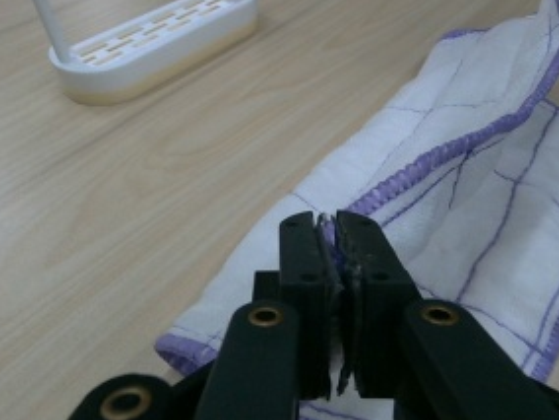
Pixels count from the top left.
Between pixel (304, 217) and pixel (552, 194), the greater distance from the camera belongs to pixel (552, 194).
A string stretched from pixel (304, 217) to pixel (262, 158) would measure 14 cm.
Pixel (262, 158) sits 25 cm from the camera.
The real-world distance between pixel (552, 194) and pixel (540, 158) is approximately 3 cm.
